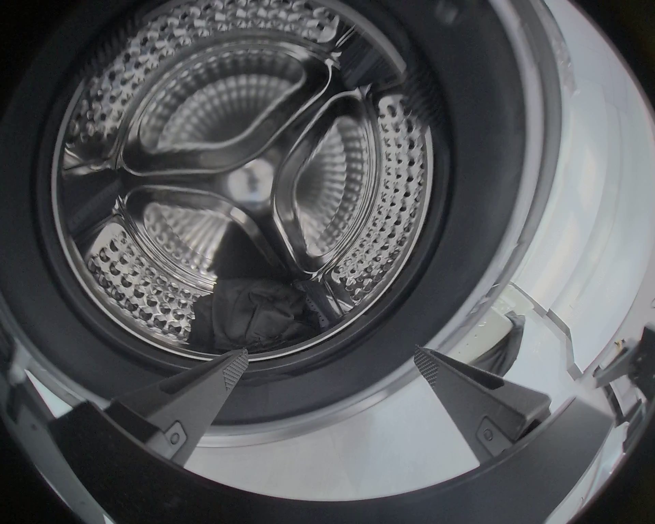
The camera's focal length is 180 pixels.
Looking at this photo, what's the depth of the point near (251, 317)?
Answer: 0.226 m
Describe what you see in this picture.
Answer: A gripper with two dark fingers is in front of an open washing machine, whose shiny metal drum has a dark, crumpled fabric item at the bottom.
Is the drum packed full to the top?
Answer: No, it's mostly empty.
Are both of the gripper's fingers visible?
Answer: Yes, both fingers can be seen in the lower part of the photo.
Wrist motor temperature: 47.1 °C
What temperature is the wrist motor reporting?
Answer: The wrist motor is reporting 47.1 °C.
